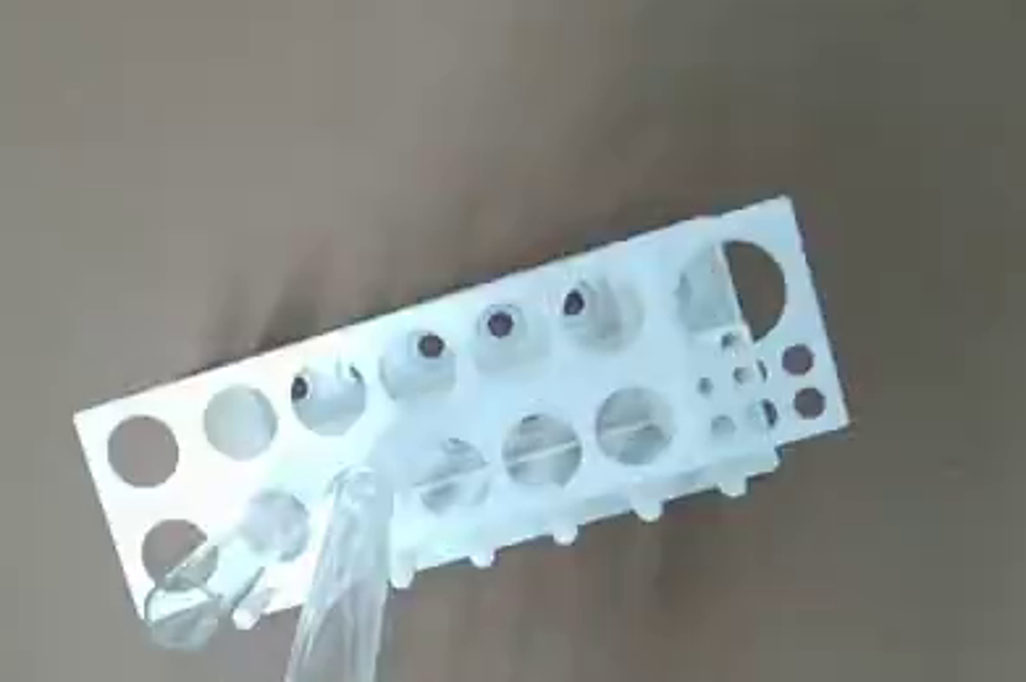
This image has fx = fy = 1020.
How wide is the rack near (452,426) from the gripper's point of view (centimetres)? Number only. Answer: 8.0
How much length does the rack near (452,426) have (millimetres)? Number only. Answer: 221
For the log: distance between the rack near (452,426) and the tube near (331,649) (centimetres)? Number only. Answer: 15.0
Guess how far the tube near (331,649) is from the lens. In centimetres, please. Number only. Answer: 16.0
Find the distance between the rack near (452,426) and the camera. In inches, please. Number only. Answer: 11.9
